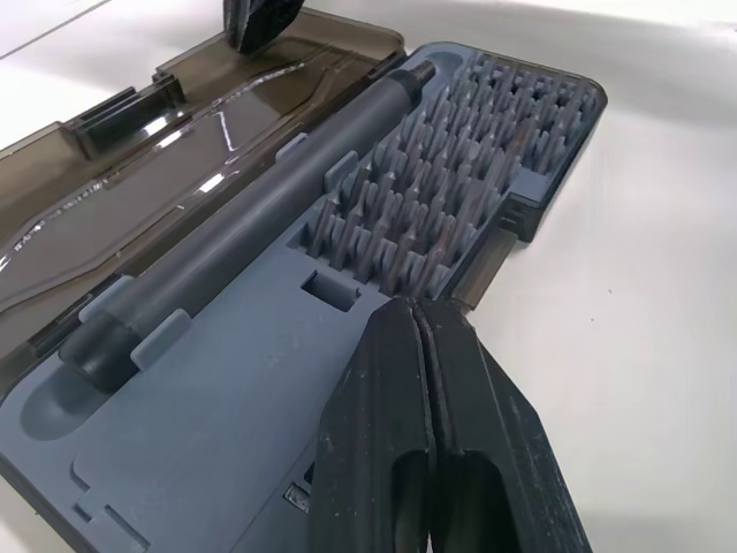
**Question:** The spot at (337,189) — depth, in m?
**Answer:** 0.139

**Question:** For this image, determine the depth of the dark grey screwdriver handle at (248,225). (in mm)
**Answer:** 125

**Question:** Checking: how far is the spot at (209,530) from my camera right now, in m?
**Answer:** 0.082

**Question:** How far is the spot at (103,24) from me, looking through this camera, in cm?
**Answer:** 26.6

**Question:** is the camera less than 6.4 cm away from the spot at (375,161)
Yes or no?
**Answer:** no

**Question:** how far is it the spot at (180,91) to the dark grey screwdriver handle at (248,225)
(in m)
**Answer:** 0.106

